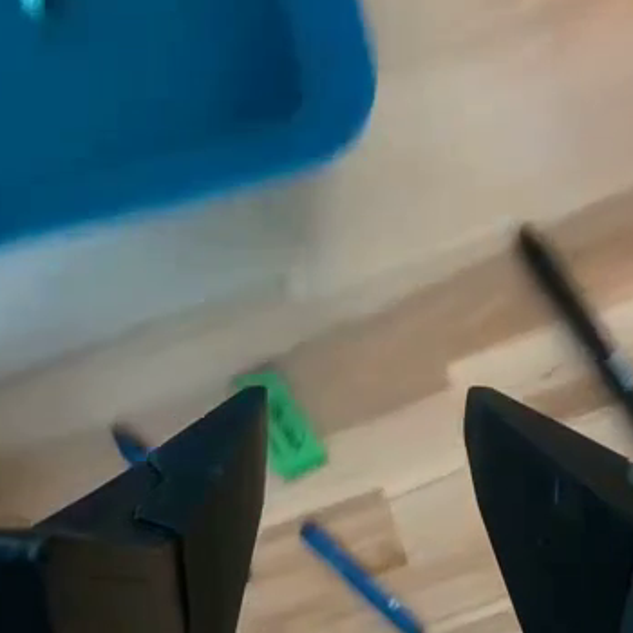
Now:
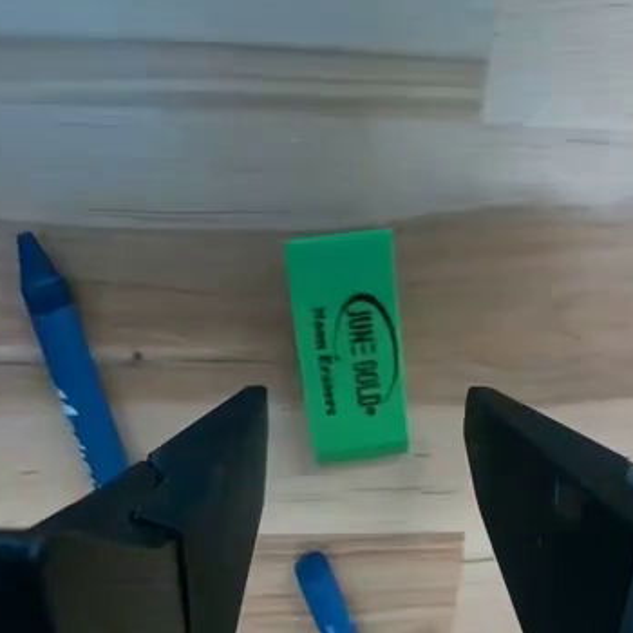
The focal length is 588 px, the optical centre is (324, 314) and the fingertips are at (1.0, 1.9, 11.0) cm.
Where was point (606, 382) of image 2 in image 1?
[413, 390]
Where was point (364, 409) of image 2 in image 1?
[294, 449]
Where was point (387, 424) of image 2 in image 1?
[309, 452]
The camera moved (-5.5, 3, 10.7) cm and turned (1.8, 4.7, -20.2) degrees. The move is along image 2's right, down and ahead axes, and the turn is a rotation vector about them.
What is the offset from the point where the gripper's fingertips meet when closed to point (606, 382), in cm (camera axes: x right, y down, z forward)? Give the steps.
Match in image 1: (413, 390)
Lens distortion: small
Corrected for the turn = (413, 390) rotated by (-1.8, -4.7, 20.2) degrees = (331, 426)
Shift in x = 331 - 606 = -275 px
Pixels from centre = 331 - 324 = 7 px
Depth = (focal length · move right - pixels from centre · move ahead) / shift = (588 · (-5.5) - 7 · 10.7) / (-275) = (-3234 - 74.9) / (-275) = -3308.9 / (-275) = 12.0 cm
Right of the camera = (x - centre x) · depth / focal length = (606 - 324) · 12.0 / 588 = 5.8 cm
Down from the camera = (y - centre y) · depth / focal length = (382 - 314) · 12.0 / 588 = 1.4 cm
Offset = (right, down, depth) - fingertips = (5.8, 1.4, 12.0) - (1.0, 1.9, 11.0) = (4.8, -0.5, 1.0) cm
Between the fingers? maybe
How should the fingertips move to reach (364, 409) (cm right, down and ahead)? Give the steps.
Match in image 1: (294, 449)
Lens distortion: small
Corrected for the turn = (294, 449) rotated by (-1.8, -4.7, 20.2) degrees = (197, 442)
Shift in x = 197 - 364 = -167 px
Pixels from centre = 197 - 324 = -127 px
Depth = (focal length · move right - pixels from centre · move ahead) / shift = (588 · (-5.5) - (-127) · 10.7) / (-167) = (-3234 - (-1358.9)) / (-167) = -1875.1 / (-167) = 11.2 cm
Right of the camera = (x - centre x) · depth / focal length = (364 - 324) · 11.2 / 588 = 0.8 cm
Down from the camera = (y - centre y) · depth / focal length = (409 - 314) · 11.2 / 588 = 1.8 cm
Offset = (right, down, depth) - fingertips = (0.8, 1.8, 11.2) - (1.0, 1.9, 11.0) = (-0.2, -0.1, 0.2) cm
Between the fingers? yes
